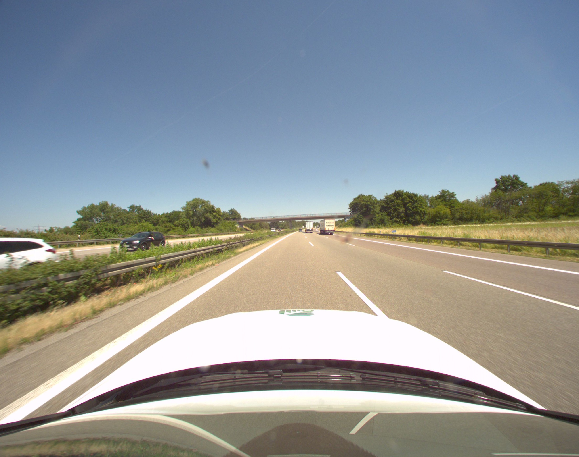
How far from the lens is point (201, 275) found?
725cm

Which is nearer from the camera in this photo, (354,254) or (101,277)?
(101,277)

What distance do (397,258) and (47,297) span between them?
1177 centimetres

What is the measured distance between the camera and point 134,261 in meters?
6.38

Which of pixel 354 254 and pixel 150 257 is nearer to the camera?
pixel 150 257

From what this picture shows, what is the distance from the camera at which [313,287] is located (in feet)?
18.3

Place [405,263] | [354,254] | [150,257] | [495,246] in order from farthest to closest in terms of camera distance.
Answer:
[495,246]
[354,254]
[405,263]
[150,257]

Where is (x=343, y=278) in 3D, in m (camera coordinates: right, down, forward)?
(1.52, 1.54, 6.54)

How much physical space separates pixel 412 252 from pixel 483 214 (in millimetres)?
90402

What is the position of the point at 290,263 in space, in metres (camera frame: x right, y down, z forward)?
(-0.14, 1.57, 9.52)

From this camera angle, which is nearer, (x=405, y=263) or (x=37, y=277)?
(x=37, y=277)

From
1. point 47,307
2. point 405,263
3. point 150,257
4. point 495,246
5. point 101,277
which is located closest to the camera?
point 47,307

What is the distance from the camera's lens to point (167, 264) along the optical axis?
7.91m

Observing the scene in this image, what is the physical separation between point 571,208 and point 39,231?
13536 centimetres

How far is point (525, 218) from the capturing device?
7616cm

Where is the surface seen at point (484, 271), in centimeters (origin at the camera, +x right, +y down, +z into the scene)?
(646, 148, 732)

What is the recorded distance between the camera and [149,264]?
7093 millimetres

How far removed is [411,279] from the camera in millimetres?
6276

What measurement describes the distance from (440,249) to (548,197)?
333 feet

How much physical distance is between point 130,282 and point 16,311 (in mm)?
2487

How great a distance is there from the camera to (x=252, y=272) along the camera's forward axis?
764 centimetres

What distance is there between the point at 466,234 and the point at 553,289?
1654 cm

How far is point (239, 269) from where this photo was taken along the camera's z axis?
8.32 m
